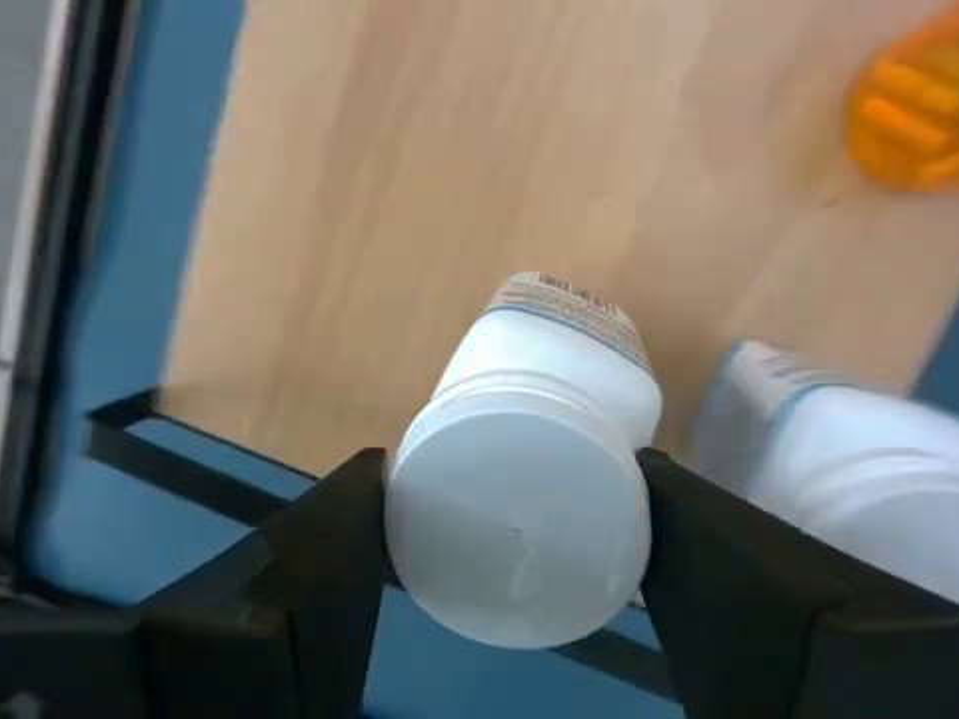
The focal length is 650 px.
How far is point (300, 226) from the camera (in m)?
0.182
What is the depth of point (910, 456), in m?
0.100
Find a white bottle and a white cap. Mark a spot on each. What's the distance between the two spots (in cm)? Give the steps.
White bottle: pixel (516, 492), depth ≈ 8.9 cm
White cap: pixel (952, 532), depth ≈ 9.1 cm
Offset across the image ≈ 6.3 cm
Depth offset = 9.1 - 8.9 = 0.2 cm
Total distance = √(offset across the image² + depth offset²) = √(6.3² + 0.2²) = 6.3 cm
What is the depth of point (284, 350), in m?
0.190
